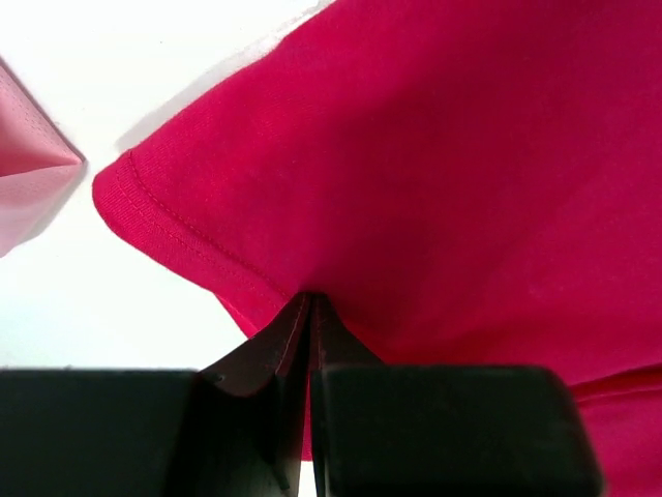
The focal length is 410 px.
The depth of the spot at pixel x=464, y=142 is 101 mm.
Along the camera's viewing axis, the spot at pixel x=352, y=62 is 94 mm out.
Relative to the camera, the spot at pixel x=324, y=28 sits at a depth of 93 mm.
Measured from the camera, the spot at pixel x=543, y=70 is 88 mm away.
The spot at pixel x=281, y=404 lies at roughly 61 mm from the camera.
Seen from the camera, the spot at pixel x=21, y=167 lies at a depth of 132 mm.
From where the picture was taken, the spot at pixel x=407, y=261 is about 124 mm away.
